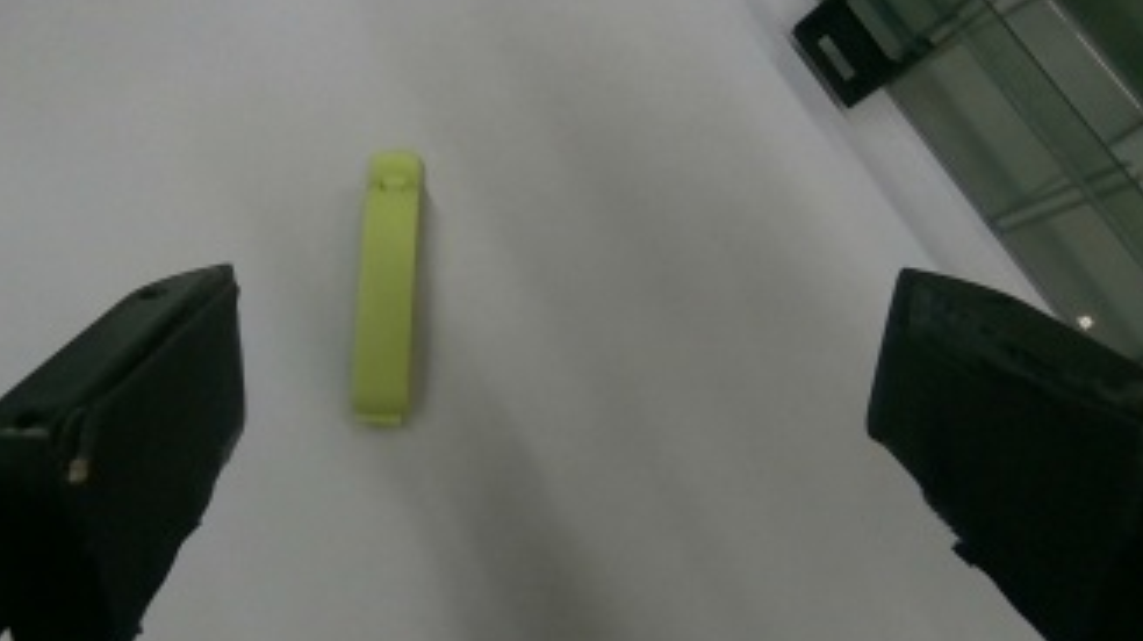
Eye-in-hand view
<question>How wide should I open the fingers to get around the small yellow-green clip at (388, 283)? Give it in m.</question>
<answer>0.014</answer>
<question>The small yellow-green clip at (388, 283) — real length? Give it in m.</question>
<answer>0.068</answer>
